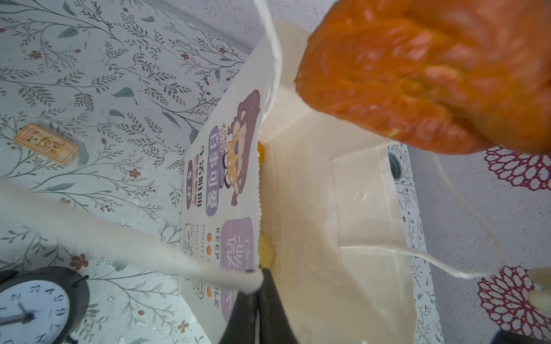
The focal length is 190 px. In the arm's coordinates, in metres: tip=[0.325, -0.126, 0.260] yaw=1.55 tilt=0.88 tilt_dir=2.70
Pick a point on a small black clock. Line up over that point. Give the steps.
Small black clock: pixel (44, 297)
Where the gripper would land: (187, 251)
Offset right in the image ≈ -0.150 m
Offset up in the image ≈ -0.039 m
Image right, in the arm's axes = (cos(yaw), sin(yaw)) = (cos(1.55), sin(1.55)) = (0.021, 1.000)
Image up, in the arm's axes = (-sin(yaw), cos(yaw)) = (-1.000, 0.021)
Move = offset right · image right + offset up · image up = -0.150 · (0.021, 1.000) + (-0.039) · (-1.000, 0.021) = (0.036, -0.151) m
Goal = tip + move = (0.325, -0.126) + (0.036, -0.151) = (0.361, -0.277) m
Length of the move = √(0.036² + (-0.151)²) = 0.155 m
Already lined up (within 0.02 m)? 0.155 ≥ 0.02, so no
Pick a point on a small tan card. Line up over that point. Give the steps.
Small tan card: pixel (37, 139)
Where the gripper would land: (187, 251)
Offset right in the image ≈ -0.204 m
Offset up in the image ≈ 0.138 m
Image right, in the arm's axes = (cos(yaw), sin(yaw)) = (cos(1.55), sin(1.55)) = (0.021, 1.000)
Image up, in the arm's axes = (-sin(yaw), cos(yaw)) = (-1.000, 0.021)
Move = offset right · image right + offset up · image up = -0.204 · (0.021, 1.000) + 0.138 · (-1.000, 0.021) = (-0.142, -0.201) m
Goal = tip + move = (0.325, -0.126) + (-0.142, -0.201) = (0.183, -0.327) m
Length of the move = √((-0.142)² + (-0.201)²) = 0.246 m
Already lined up (within 0.02 m)? 0.246 ≥ 0.02, so no
